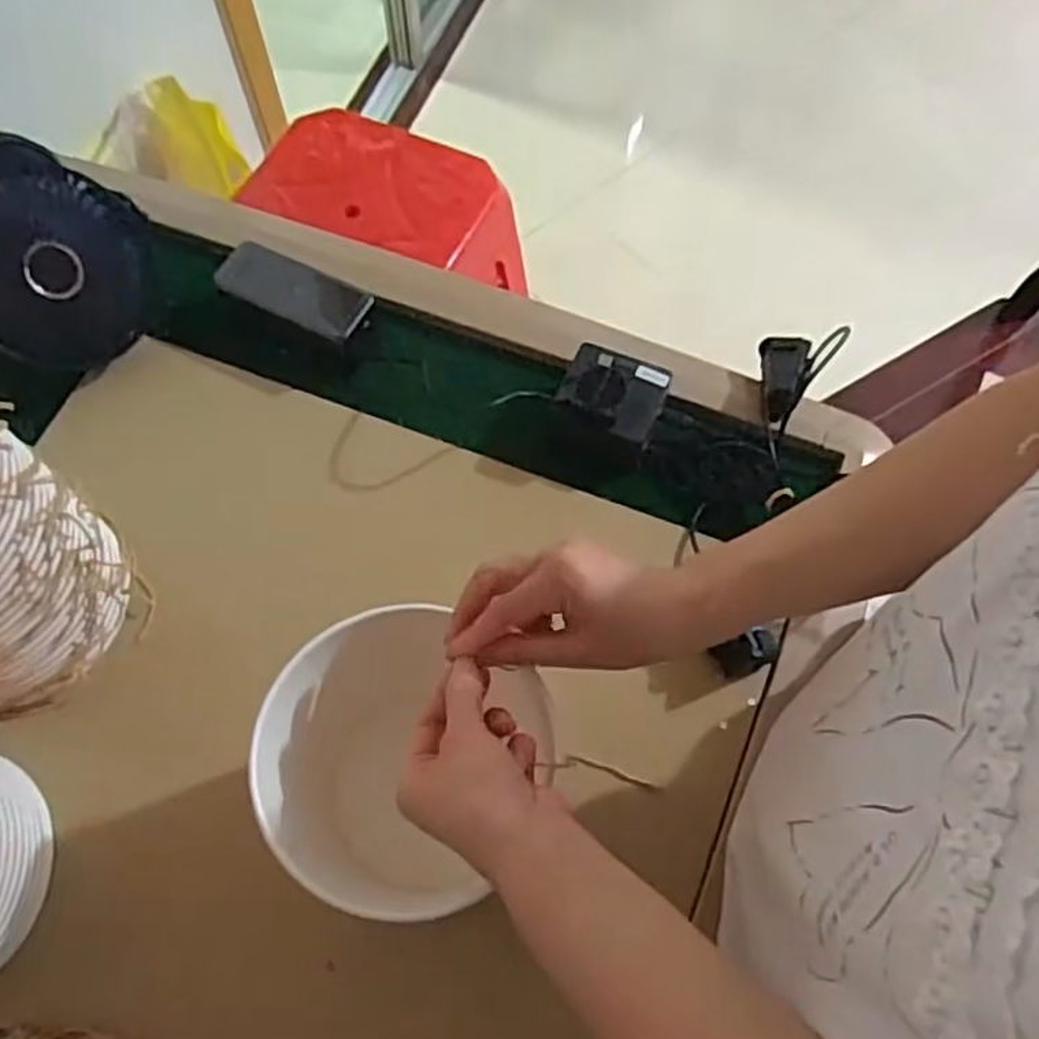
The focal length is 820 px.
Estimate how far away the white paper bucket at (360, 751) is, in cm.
49.0
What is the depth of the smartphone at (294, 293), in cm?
67.3
